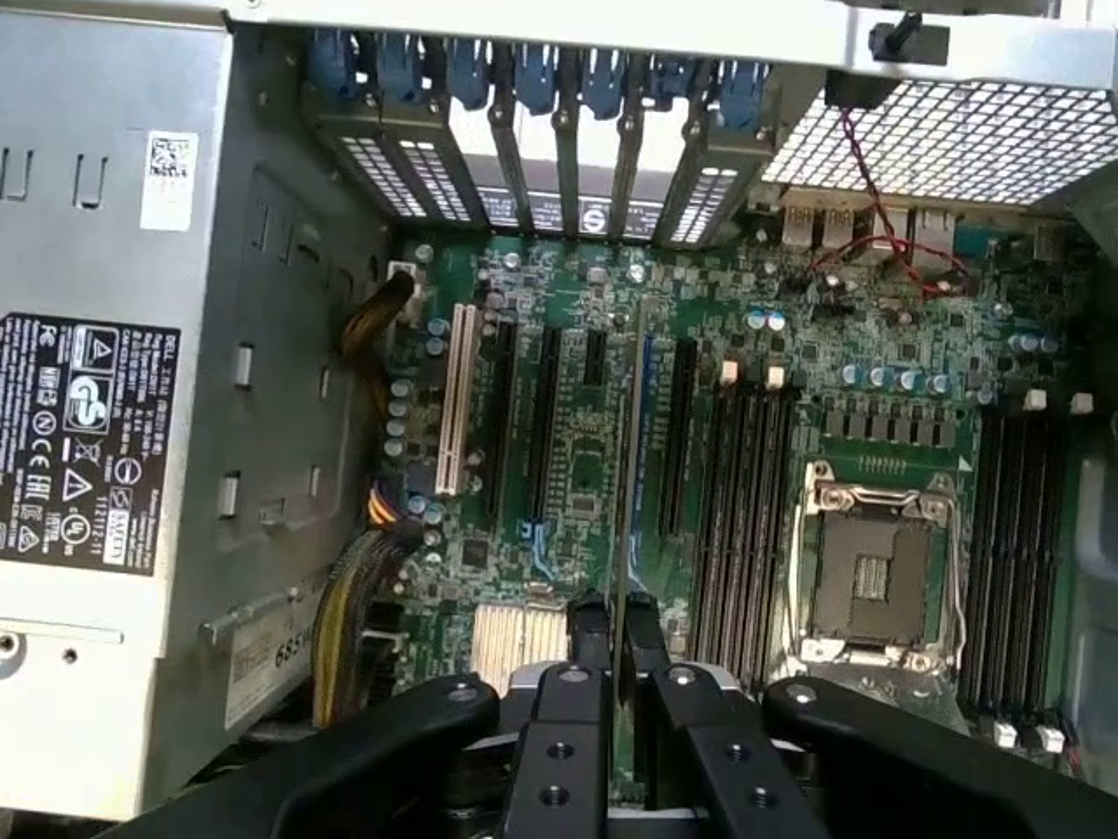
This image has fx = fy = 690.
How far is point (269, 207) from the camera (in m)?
0.21
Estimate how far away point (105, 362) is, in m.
0.18
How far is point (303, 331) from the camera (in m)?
0.24
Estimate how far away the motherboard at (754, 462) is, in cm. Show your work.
Physical size ≈ 31.9 cm
Endpoints: (381, 439), (1073, 482)
Apparent size = √((1073 - 381)² + (482 - 439)²) = 693 px
Distance from the camera = focal length · physical size / apparent size = 690 · 31.9 / 693 = 31.8 cm
